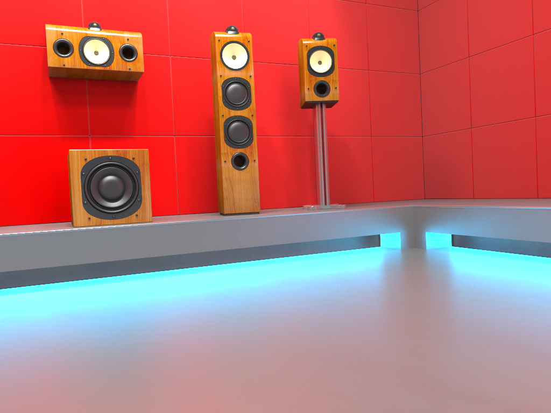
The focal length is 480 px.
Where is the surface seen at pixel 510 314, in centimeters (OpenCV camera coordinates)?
(66, 30, 133)

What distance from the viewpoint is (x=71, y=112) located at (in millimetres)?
2758

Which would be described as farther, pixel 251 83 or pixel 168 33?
pixel 168 33

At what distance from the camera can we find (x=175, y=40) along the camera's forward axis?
9.85ft

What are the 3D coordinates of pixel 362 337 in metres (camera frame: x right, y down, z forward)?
(0.22, 0.33, 1.19)

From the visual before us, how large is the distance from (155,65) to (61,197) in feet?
3.21

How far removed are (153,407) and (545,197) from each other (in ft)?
9.16

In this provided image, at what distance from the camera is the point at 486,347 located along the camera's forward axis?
1.08 meters

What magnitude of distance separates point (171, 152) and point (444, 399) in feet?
8.08

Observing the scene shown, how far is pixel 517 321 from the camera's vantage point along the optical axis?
127cm

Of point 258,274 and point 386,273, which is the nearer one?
point 386,273

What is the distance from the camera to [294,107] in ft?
11.0

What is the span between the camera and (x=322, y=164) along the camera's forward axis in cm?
287

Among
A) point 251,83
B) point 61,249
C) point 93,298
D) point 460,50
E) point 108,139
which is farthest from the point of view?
point 460,50

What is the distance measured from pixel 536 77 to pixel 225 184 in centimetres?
200

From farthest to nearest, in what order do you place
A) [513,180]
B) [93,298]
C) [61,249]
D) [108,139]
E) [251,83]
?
[513,180] → [108,139] → [251,83] → [61,249] → [93,298]

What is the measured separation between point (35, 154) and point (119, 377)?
2.07 m

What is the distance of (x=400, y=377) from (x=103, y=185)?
1.75m

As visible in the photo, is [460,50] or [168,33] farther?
[460,50]

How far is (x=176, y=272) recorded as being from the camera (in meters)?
2.33

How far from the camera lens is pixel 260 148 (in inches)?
128

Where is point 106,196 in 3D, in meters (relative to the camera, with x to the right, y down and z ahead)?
(-0.80, -0.05, 2.27)

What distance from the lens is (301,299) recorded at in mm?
1640
